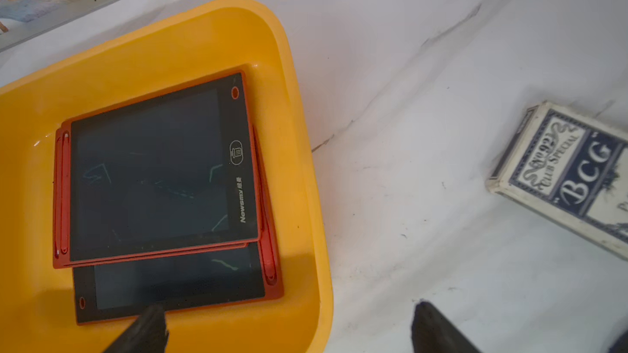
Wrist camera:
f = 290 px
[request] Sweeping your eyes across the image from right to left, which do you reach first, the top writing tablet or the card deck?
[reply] The card deck
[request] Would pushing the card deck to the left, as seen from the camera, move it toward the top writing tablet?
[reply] Yes
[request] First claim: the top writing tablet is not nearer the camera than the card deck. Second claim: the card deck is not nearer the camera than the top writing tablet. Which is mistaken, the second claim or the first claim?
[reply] The second claim
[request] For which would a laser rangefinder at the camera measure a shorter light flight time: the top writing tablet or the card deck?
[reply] The card deck
